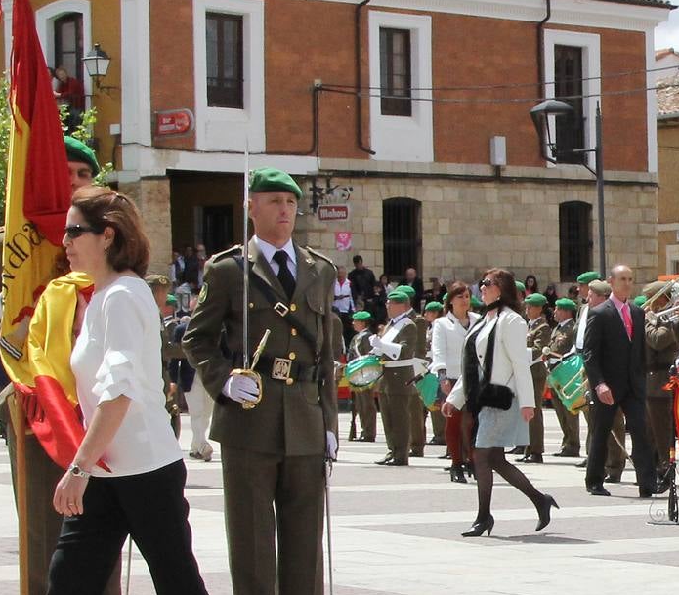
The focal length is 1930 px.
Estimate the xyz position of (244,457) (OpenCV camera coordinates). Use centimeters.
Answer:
(-37, 62, 745)

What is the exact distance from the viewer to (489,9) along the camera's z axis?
4170 cm

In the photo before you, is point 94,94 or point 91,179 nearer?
point 91,179

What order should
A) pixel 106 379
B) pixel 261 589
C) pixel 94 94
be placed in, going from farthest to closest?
1. pixel 94 94
2. pixel 261 589
3. pixel 106 379

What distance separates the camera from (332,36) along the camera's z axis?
129ft

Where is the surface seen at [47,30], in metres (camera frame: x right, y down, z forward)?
(-5.78, -5.27, 38.35)

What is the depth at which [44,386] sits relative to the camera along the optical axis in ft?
21.6

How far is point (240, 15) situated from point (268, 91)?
1.59 m

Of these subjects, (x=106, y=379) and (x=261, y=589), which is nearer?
(x=106, y=379)

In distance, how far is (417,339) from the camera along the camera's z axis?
21.8m

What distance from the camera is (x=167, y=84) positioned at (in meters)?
36.9

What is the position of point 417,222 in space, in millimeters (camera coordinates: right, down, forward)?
(1653, -1591, 40757)

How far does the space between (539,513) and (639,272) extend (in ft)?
106

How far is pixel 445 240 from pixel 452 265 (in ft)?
1.79

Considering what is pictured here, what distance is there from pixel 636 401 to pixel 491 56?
85.4 ft

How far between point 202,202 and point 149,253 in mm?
32596

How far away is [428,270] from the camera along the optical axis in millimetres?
40506

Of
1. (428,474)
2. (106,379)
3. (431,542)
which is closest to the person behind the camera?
(106,379)

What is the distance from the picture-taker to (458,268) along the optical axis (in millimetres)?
41153

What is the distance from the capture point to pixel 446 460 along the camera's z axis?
2150cm

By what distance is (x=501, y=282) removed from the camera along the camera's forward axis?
13.5m

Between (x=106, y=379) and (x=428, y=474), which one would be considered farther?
(x=428, y=474)

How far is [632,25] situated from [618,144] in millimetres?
2709
